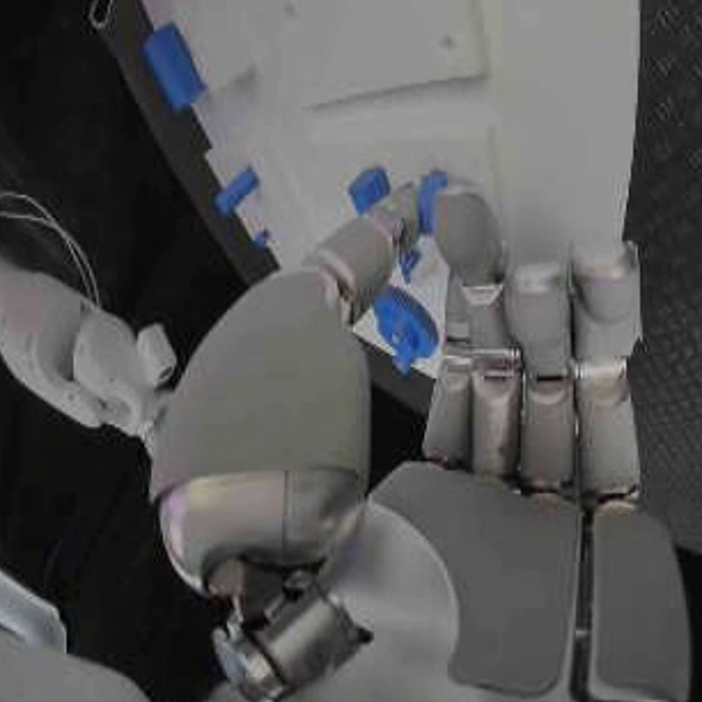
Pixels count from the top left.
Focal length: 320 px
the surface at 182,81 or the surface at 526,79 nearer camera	The surface at 526,79
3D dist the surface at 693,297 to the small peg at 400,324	182 mm
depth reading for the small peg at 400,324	226 mm
